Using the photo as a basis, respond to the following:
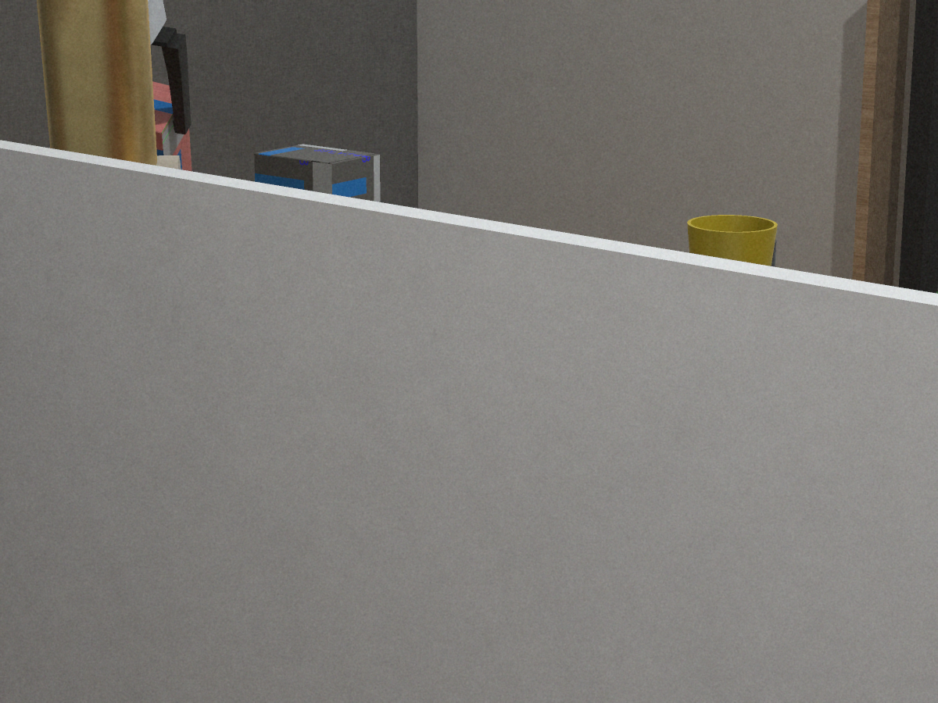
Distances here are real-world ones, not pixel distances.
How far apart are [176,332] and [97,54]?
30.9cm

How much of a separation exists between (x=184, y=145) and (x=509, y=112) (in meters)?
3.474

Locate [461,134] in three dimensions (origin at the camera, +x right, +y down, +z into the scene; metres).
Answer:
(-0.022, -0.633, 5.558)

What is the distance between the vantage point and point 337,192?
5.395ft

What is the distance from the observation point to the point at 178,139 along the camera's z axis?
6.445 feet

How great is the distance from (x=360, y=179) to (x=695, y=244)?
306mm

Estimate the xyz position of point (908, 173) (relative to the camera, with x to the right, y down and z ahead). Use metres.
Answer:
(1.004, -0.408, 4.347)

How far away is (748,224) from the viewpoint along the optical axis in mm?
1754

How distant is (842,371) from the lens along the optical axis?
0.833m

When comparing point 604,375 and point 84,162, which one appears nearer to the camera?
point 604,375

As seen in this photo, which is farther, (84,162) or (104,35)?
(104,35)

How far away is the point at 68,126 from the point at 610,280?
0.602 m

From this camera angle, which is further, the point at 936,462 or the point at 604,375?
the point at 604,375

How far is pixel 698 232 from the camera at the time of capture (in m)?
1.701

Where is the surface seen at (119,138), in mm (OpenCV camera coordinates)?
(-253, -154, 1379)

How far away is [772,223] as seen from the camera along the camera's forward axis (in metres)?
1.726

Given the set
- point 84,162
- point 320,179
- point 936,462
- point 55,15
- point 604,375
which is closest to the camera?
point 936,462

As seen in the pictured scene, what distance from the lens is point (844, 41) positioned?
4576 mm

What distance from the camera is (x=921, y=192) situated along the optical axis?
4.337 meters

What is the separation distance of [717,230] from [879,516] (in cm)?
94.4

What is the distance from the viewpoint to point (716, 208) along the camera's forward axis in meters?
4.946

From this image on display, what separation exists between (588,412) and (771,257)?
2.692 ft

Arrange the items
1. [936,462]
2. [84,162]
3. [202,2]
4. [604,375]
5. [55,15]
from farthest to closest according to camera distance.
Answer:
[202,2], [55,15], [84,162], [604,375], [936,462]
